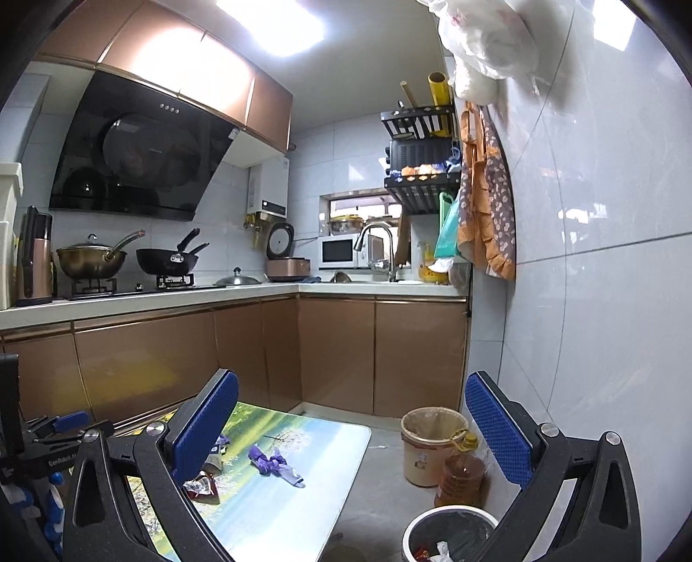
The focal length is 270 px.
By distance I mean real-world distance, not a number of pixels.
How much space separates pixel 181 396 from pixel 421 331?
1076mm

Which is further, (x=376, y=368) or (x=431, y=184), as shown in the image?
(x=376, y=368)

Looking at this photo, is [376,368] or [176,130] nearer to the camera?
[176,130]

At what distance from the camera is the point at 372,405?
1364mm

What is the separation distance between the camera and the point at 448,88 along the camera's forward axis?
0.937 meters

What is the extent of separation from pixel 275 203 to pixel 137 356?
154.2 cm

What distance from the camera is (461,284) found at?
3.423ft

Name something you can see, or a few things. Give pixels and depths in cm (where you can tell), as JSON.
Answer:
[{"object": "table", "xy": [329, 437], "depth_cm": 59.9}, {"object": "red wrapper", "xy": [203, 486], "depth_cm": 34.8}, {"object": "white bin", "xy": [450, 538]}, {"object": "beige bucket", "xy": [426, 448], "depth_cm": 82.8}, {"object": "oil bottle", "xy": [461, 476], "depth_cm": 67.5}]

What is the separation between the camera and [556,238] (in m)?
0.401

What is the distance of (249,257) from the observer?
185.8cm

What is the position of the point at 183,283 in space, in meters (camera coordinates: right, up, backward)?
(-0.797, 0.053, -1.079)

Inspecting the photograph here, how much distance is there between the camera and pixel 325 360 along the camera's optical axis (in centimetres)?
144.9

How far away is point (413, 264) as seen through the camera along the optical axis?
1.768 m

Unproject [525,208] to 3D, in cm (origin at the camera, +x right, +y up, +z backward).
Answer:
(48.7, 24.4, -61.0)

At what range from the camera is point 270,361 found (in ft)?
4.126

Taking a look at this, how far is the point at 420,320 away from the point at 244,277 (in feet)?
3.424

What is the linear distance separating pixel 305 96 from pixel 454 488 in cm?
236.7

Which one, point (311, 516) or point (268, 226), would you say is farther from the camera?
point (268, 226)
